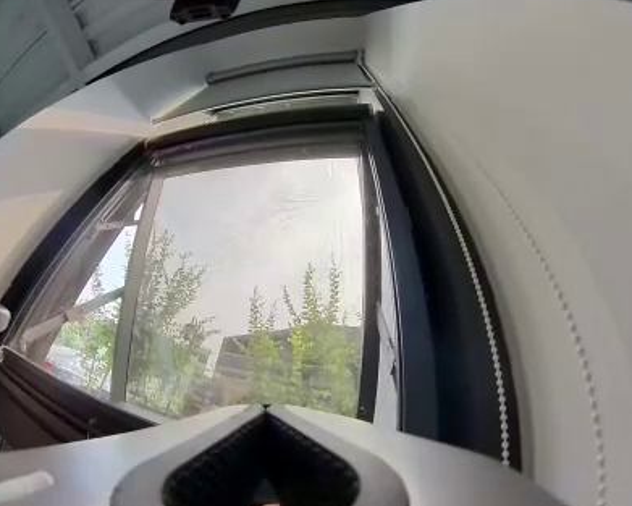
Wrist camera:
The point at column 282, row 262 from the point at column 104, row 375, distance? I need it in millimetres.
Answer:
Close to 600 millimetres.
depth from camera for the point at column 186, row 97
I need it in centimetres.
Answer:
Approximately 91.4 centimetres.
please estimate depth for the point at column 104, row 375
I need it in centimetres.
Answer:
I'd estimate 46.9 centimetres.
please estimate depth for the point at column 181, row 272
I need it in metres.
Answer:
It's 0.610 metres away.
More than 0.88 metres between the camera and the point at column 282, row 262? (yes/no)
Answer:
no
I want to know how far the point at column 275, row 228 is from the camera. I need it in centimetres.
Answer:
Maybe 63.7 centimetres.
